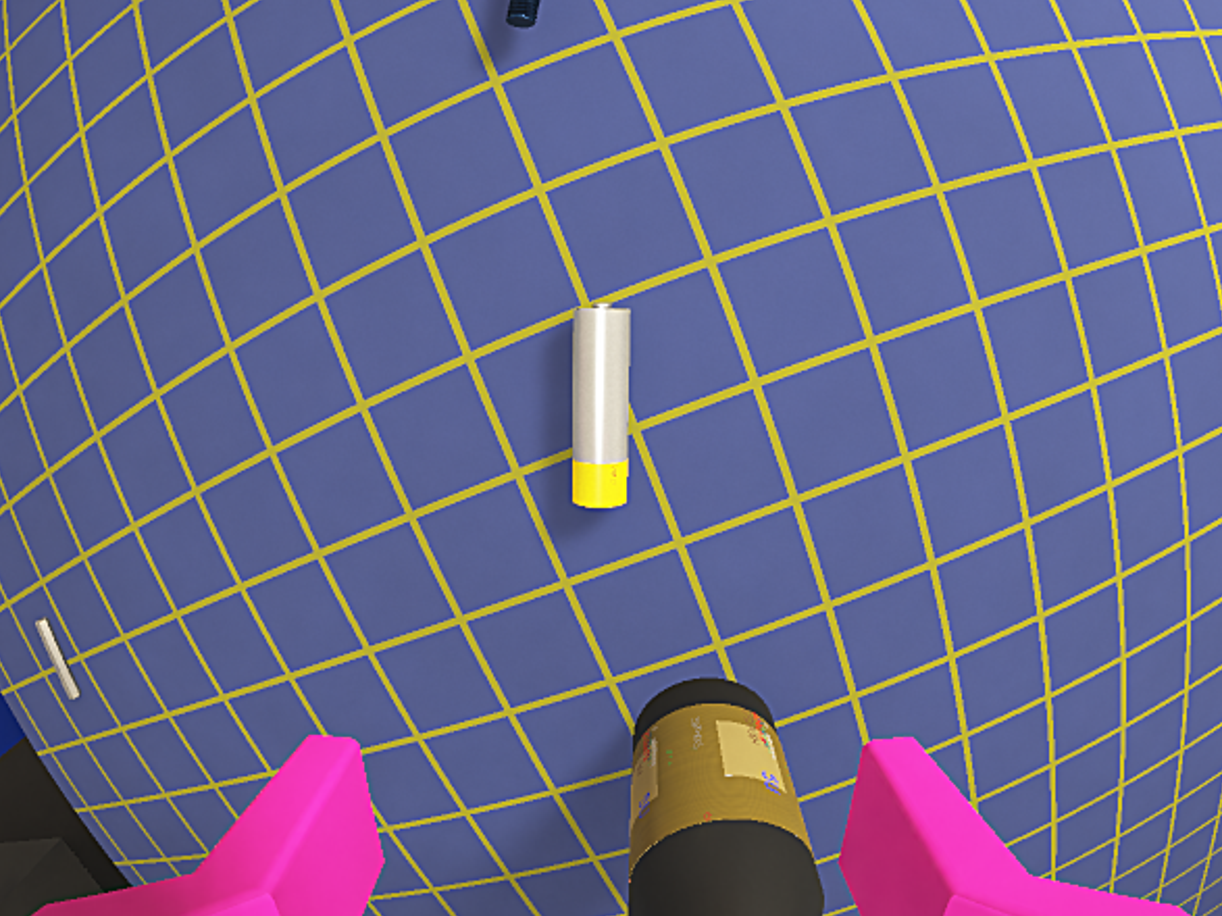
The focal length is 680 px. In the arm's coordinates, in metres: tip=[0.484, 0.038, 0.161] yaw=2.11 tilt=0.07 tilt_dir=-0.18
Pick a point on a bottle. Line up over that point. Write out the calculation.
Bottle: pixel (719, 848)
Going straight down, the gripper lands at: (629, 547)
Gap right in the picture ≈ 0.021 m
Gap up in the picture ≈ -0.041 m
Picture right, in the arm's axes = (cos(yaw), sin(yaw)) = (cos(2.11), sin(2.11)) = (-0.513, 0.858)
Picture up, in the arm's axes = (-sin(yaw), cos(yaw)) = (-0.858, -0.513)
Move = gap right × picture right + gap up × picture up = 0.021 × (-0.513, 0.858) + (-0.041) × (-0.858, -0.513) = (0.024, 0.039) m
Goal = tip + move = (0.484, 0.038) + (0.024, 0.039) = (0.508, 0.077) m
Length of the move = √(0.024² + 0.039²) = 0.046 m
Lined up before the move (within 0.02 m)? 0.046 ≥ 0.02, so no
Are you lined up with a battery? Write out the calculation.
Battery: pixel (600, 404)
Going straight down, the gripper lands at: (629, 547)
Gap right in the picture ≈ -0.008 m
Gap up in the picture ≈ 0.042 m
Picture right, in the arm's axes = (cos(yaw), sin(yaw)) = (cos(2.11), sin(2.11)) = (-0.513, 0.858)
Picture up, in the arm's axes = (-sin(yaw), cos(yaw)) = (-0.858, -0.513)
Move = gap right × picture right + gap up × picture up = -0.008 × (-0.513, 0.858) + 0.042 × (-0.858, -0.513) = (-0.032, -0.028) m
Goal = tip + move = (0.484, 0.038) + (-0.032, -0.028) = (0.452, 0.010) m
Length of the move = √((-0.032)² + (-0.028)²) = 0.043 m
Lined up (within 0.02 m)? 0.043 ≥ 0.02, so no
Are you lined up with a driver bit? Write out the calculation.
Driver bit: pixel (57, 658)
Going straight down, the gripper lands at: (629, 547)
Gap right in the picture ≈ -0.233 m
Gap up in the picture ≈ -0.058 m
Picture right, in the arm's axes = (cos(yaw), sin(yaw)) = (cos(2.11), sin(2.11)) = (-0.513, 0.858)
Picture up, in the arm's axes = (-sin(yaw), cos(yaw)) = (-0.858, -0.513)
Move = gap right × picture right + gap up × picture up = -0.233 × (-0.513, 0.858) + (-0.058) × (-0.858, -0.513) = (0.169, -0.170) m
Goal = tip + move = (0.484, 0.038) + (0.169, -0.170) = (0.653, -0.132) m
Length of the move = √(0.169² + (-0.170)²) = 0.240 m
Lined up (within 0.02 m)? 0.240 ≥ 0.02, so no
